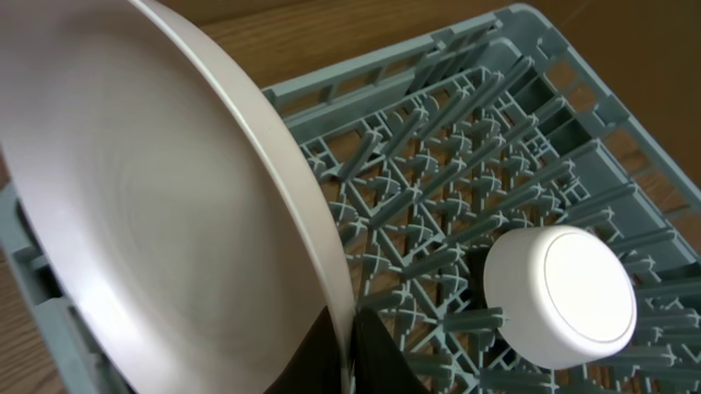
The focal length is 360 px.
What distance is the spot at (x=538, y=328) from the camera at? I need it in inches. Answer: It's roughly 10.1 inches from the lens.
Would you say the spot at (x=328, y=155) or the spot at (x=627, y=220) is farther from the camera? Answer: Farther: the spot at (x=627, y=220)
Checking: how far is the spot at (x=627, y=220) from the spot at (x=328, y=155)? I need it in inches. Answer: Just about 13.5 inches.
Estimate depth: the spot at (x=648, y=271). I need it in inches. Answer: Maybe 15.6 inches.
Is the spot at (x=523, y=233) in excess of 28 inches from the lens? True or false? Answer: false
Say the depth of the spot at (x=685, y=126). I need it in inches. Answer: Its depth is about 19.6 inches.
